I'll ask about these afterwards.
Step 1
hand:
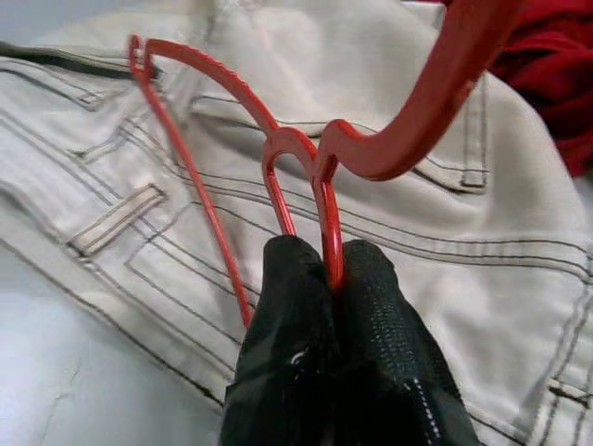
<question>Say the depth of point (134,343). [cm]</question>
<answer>It's 12.4 cm away.</answer>
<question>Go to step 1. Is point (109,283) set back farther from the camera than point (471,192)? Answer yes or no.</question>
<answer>no</answer>
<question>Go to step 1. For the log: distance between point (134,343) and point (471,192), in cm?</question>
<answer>approx 14.9 cm</answer>
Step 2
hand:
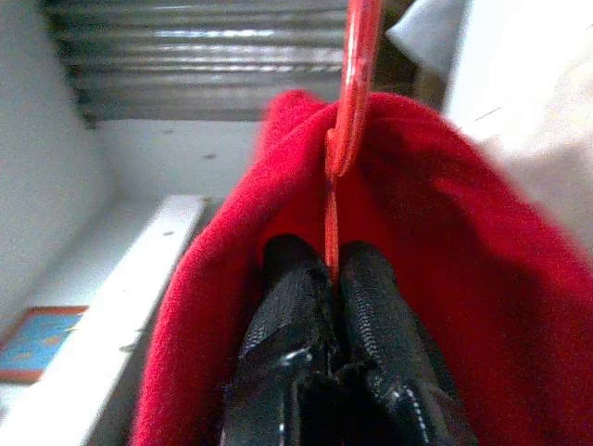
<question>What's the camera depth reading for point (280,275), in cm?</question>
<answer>Its depth is about 7.2 cm.</answer>
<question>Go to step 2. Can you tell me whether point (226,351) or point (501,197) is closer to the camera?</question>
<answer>Point (226,351) is closer to the camera.</answer>
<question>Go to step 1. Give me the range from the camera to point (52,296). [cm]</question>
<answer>12.9 cm from the camera.</answer>
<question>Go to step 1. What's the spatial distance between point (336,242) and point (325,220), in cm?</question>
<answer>About 0.6 cm, straight-line.</answer>
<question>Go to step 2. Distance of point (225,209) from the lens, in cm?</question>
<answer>Roughly 8.5 cm from the viewpoint.</answer>
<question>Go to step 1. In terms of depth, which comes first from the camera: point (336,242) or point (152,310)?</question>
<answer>It's point (336,242).</answer>
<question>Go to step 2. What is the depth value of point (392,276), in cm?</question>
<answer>I'd estimate 7.7 cm.</answer>
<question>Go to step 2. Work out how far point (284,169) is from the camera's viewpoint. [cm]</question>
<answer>Somewhere near 9.2 cm.</answer>
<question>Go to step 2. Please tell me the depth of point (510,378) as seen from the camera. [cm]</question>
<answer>Roughly 9.0 cm.</answer>
